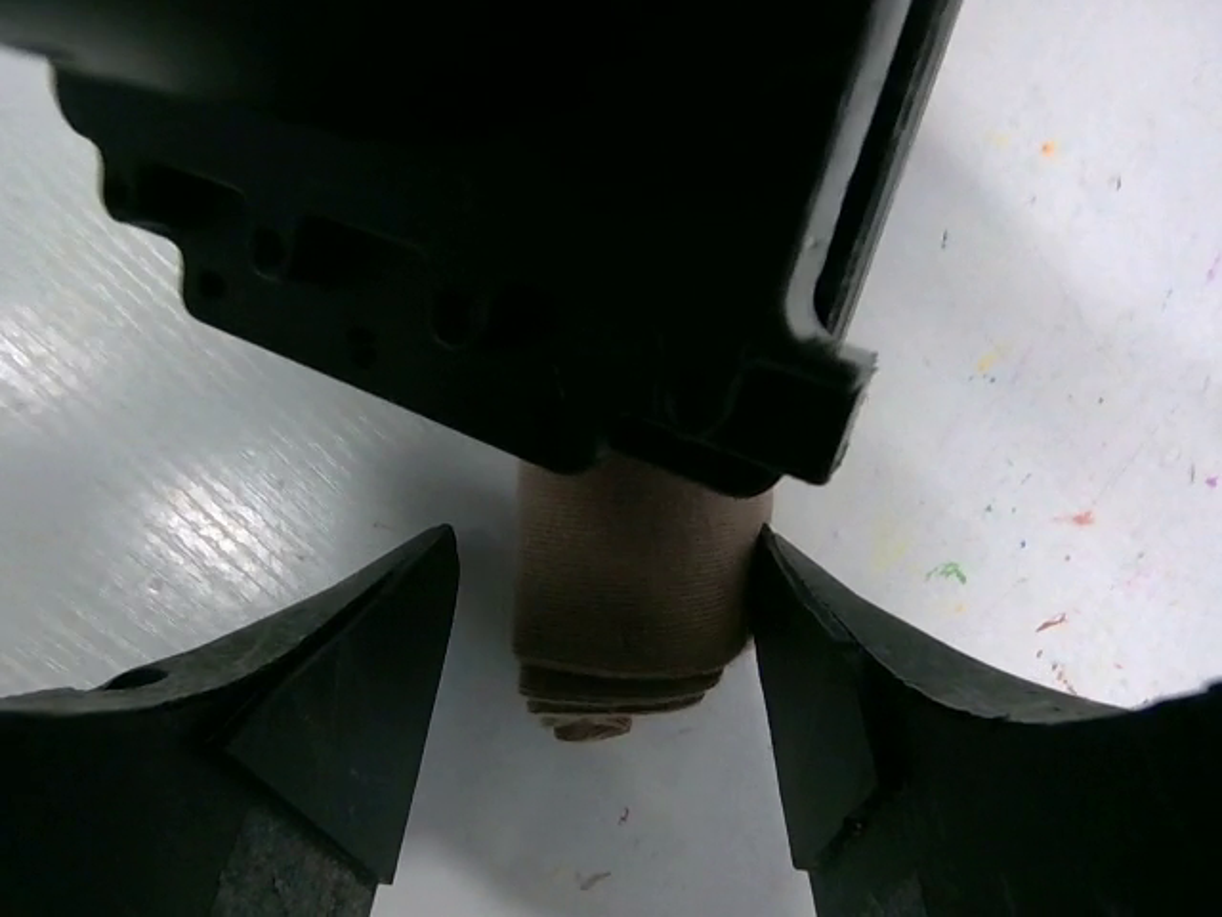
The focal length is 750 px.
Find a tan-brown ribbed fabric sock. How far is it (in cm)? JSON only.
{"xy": [631, 619], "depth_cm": 12.4}
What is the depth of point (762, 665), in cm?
12.9
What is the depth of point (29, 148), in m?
0.140
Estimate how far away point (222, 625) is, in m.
0.146
